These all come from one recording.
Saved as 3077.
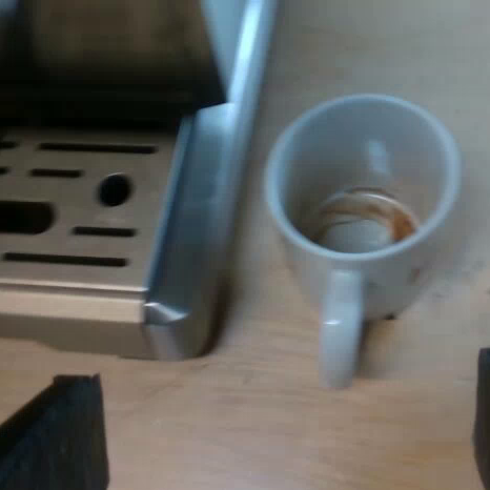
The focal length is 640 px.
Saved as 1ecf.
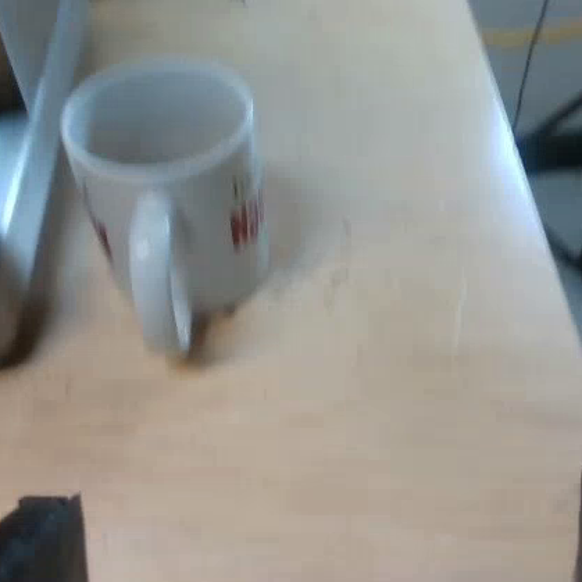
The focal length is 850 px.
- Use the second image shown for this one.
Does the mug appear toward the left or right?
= left
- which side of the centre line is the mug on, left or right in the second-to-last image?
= right
